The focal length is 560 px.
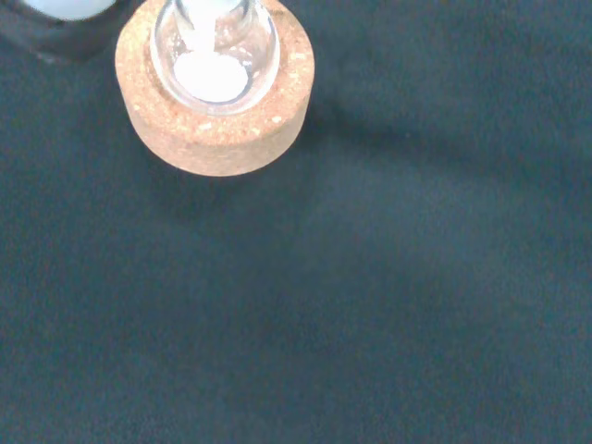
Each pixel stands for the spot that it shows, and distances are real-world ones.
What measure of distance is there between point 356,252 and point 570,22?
0.558 feet

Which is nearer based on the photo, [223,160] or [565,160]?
[223,160]

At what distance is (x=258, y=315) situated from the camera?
21.6 centimetres

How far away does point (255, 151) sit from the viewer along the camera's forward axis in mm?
221

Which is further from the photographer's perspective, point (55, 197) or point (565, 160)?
point (565, 160)

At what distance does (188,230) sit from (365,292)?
7.5 centimetres

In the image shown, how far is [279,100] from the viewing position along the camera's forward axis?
0.716ft

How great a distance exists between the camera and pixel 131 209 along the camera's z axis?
226 mm

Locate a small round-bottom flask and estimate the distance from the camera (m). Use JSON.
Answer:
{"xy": [214, 51], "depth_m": 0.204}

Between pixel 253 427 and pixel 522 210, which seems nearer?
pixel 253 427

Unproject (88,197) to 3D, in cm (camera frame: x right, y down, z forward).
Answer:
(-8.3, -1.0, 22.6)

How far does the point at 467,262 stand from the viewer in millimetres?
234

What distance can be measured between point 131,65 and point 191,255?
7.6 cm

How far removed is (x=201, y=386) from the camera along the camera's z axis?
205 millimetres

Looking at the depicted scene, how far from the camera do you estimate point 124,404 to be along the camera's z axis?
0.655 feet

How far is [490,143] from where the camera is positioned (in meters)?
0.256

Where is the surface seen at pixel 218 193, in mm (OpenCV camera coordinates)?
(-33, -12, 232)

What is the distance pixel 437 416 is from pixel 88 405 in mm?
125
